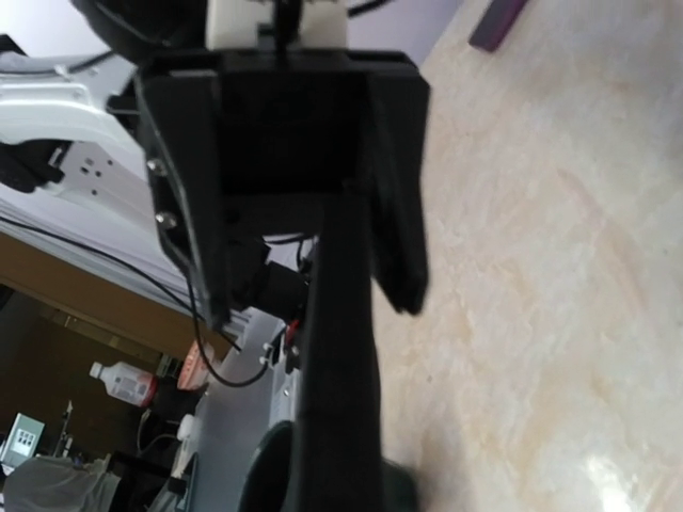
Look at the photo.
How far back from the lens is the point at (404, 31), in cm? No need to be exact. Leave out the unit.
69
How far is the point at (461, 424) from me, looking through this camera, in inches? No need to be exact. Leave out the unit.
12
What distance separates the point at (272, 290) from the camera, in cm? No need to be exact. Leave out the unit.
64
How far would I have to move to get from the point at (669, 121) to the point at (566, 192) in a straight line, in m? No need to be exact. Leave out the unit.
0.08
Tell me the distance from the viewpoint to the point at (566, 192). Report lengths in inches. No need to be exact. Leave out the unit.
12
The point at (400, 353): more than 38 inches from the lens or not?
no
